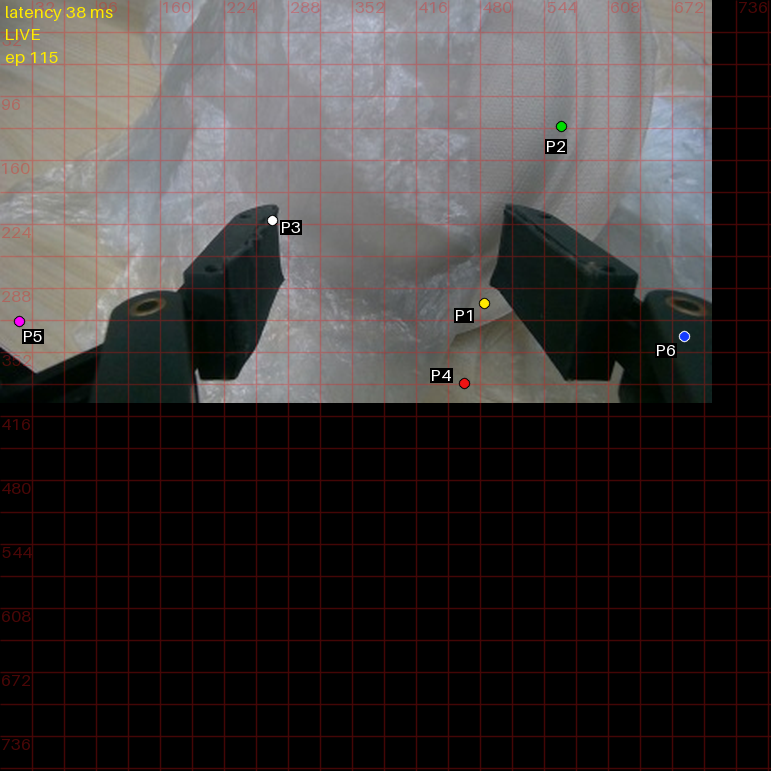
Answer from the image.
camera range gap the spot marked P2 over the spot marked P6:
8 centimeters
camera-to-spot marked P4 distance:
14 centimeters
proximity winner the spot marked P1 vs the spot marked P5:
the spot marked P1
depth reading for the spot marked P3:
9 centimeters
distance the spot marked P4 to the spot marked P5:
19 centimeters
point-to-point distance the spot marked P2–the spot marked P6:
10 centimeters
